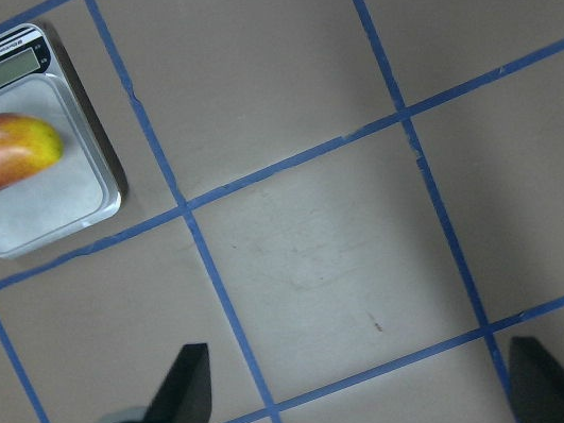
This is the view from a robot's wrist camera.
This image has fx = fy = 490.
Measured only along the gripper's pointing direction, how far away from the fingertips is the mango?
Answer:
26.3 cm
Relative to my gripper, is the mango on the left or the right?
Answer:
Left
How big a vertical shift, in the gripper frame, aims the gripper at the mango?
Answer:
Up by 5.3 cm
